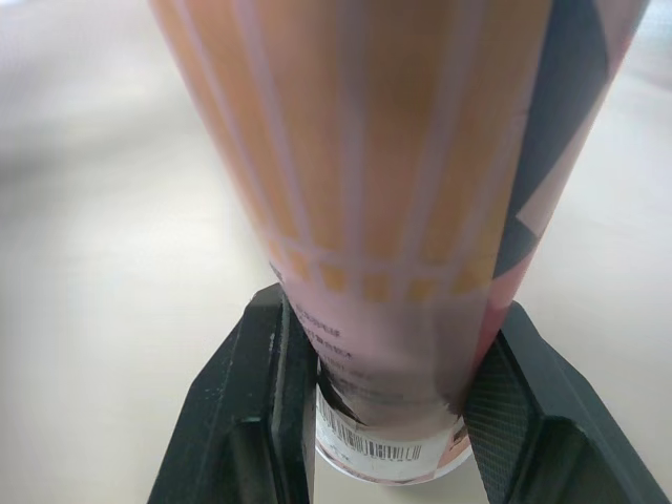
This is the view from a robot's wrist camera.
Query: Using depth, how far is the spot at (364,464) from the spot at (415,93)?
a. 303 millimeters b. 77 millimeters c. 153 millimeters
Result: b.
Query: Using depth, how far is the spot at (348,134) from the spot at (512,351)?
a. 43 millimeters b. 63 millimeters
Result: a.
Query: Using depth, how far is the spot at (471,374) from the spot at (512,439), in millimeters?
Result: 11 millimeters
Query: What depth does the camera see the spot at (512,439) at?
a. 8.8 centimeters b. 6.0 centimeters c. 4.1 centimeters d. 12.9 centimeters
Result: b.
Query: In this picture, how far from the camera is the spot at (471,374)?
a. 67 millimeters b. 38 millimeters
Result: a.
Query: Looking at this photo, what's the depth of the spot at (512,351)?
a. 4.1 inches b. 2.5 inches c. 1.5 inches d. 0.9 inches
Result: b.
